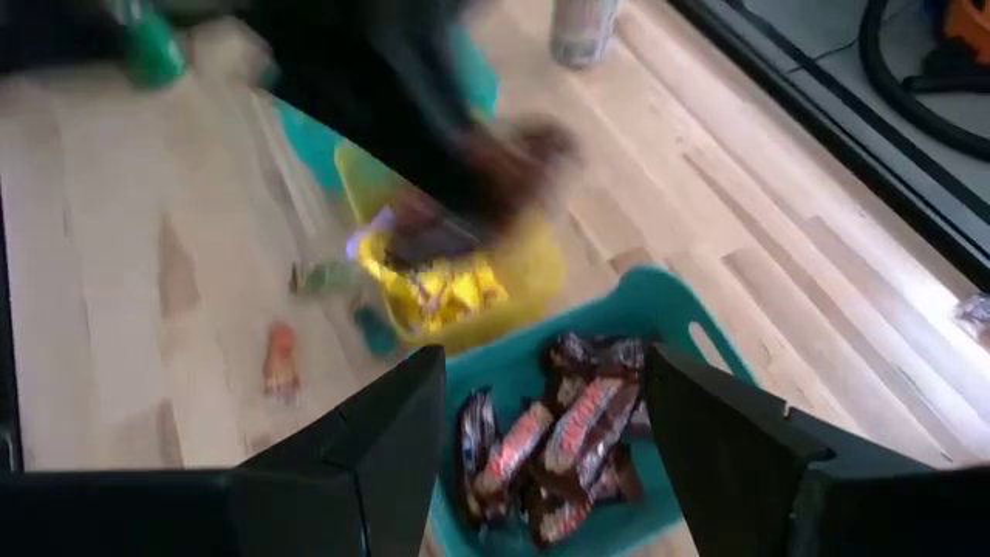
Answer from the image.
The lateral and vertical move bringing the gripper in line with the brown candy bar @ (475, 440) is 3.0cm left and 16.1cm down.
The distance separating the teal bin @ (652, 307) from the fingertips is 26.9cm.
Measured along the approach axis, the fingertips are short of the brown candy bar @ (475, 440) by 17.7cm.
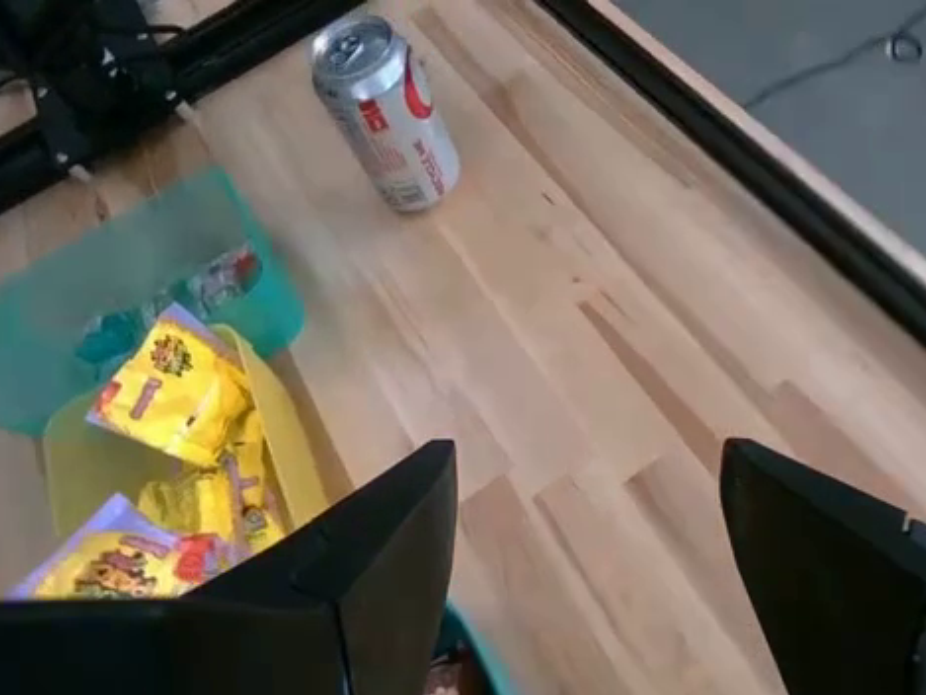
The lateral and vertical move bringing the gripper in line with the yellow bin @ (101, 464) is 27.6cm left and 14.1cm down.
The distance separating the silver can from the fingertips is 34.2cm.
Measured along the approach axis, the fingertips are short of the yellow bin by 24.0cm.
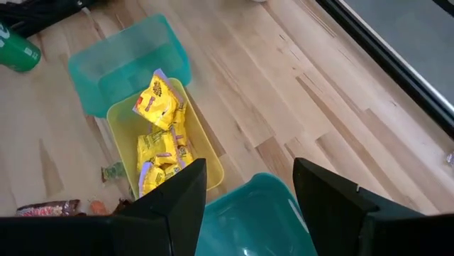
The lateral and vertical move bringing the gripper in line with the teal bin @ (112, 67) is 24.6cm left and 0.9cm up.
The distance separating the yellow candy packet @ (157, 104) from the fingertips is 27.6cm.
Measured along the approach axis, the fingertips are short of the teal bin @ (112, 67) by 36.8cm.
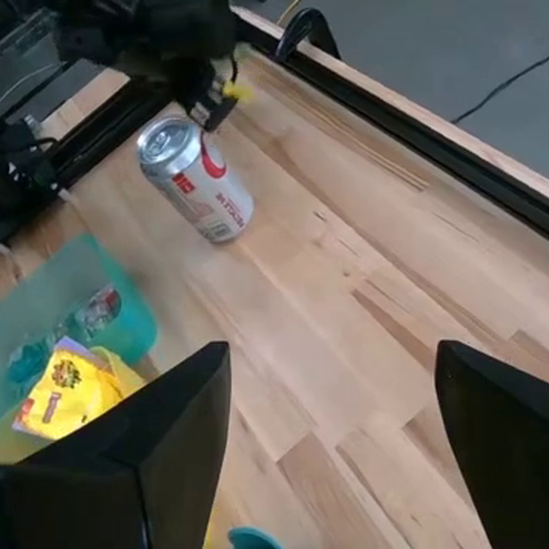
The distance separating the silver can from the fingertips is 34.3cm.
